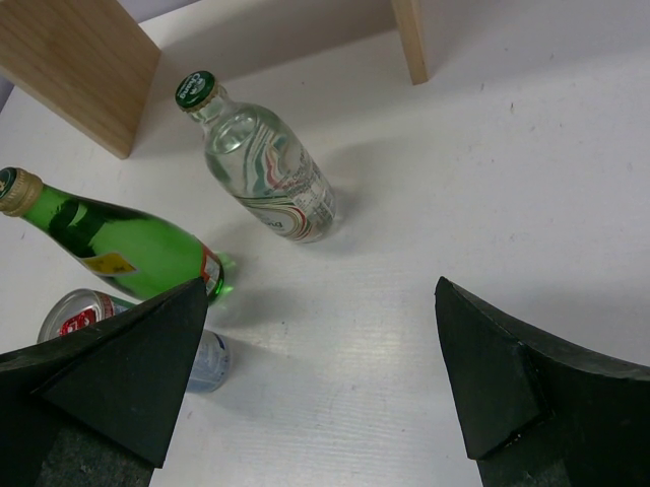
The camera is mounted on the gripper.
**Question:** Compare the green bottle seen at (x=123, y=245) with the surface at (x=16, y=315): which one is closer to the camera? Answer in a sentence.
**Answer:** Of the surface at (x=16, y=315) and the green bottle seen at (x=123, y=245), the one nearer the lens is the green bottle seen at (x=123, y=245).

